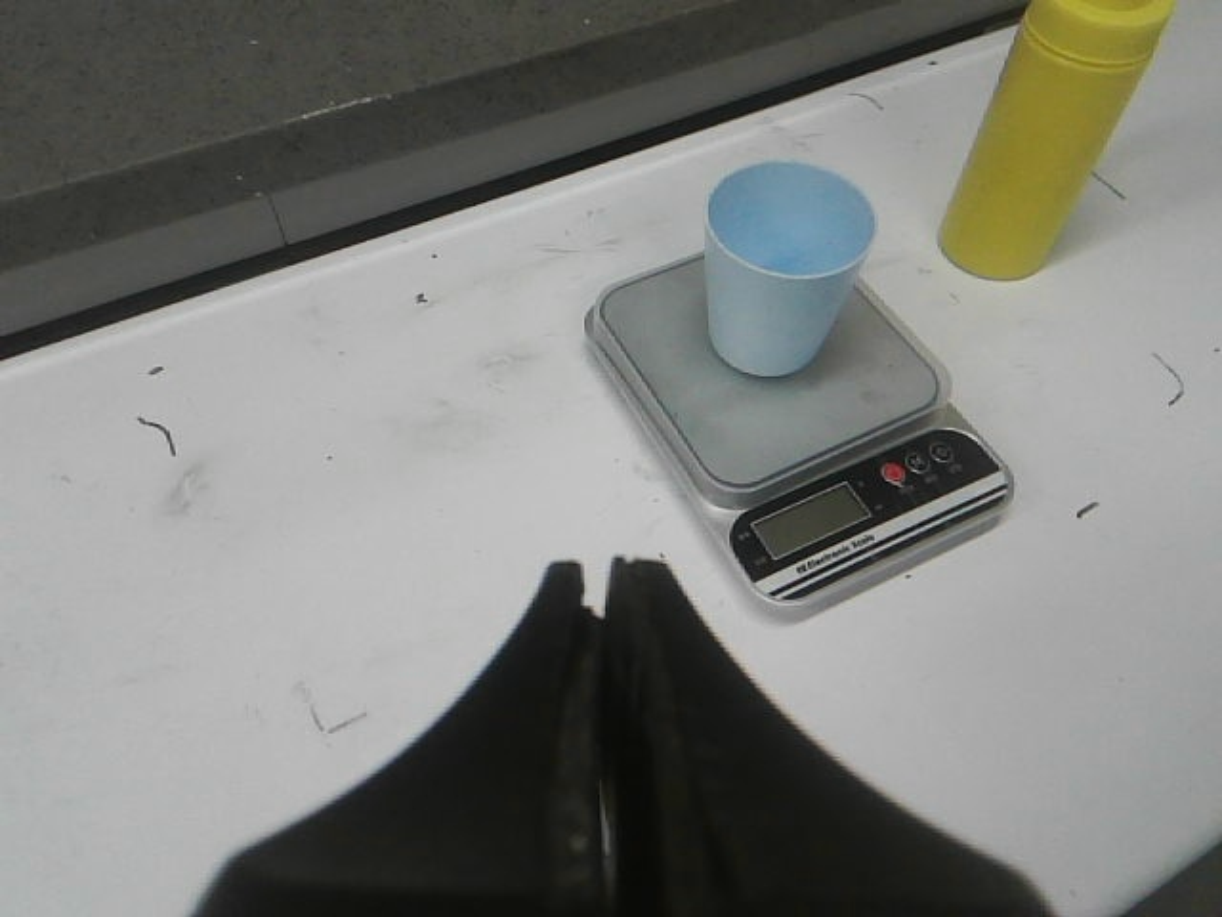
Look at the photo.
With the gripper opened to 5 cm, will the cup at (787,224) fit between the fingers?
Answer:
no
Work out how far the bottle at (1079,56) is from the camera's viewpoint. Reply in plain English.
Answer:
Measured from the camera, the bottle at (1079,56) is 44.3 cm away.
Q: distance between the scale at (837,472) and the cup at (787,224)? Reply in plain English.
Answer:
Between the scale at (837,472) and the cup at (787,224), the distance is 12.0 cm.
